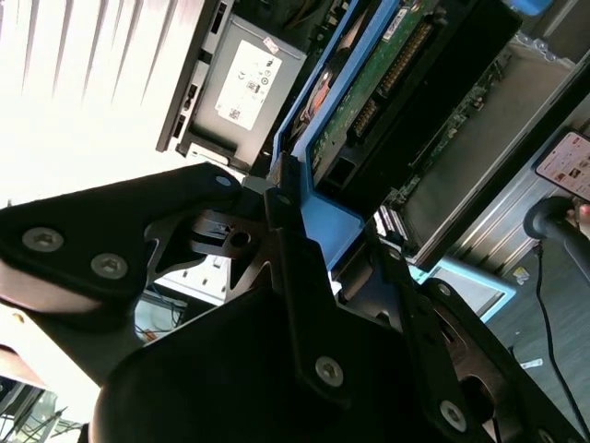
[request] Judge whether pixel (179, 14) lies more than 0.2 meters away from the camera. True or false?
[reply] True
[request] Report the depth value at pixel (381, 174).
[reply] About 12.9 centimeters from the camera.
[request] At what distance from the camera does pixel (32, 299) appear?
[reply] Maybe 6.5 centimeters.
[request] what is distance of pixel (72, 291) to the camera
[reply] 6.3 centimeters.
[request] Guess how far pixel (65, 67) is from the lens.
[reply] Estimated at 50.4 centimeters.
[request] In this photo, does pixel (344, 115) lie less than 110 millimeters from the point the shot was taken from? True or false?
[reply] False
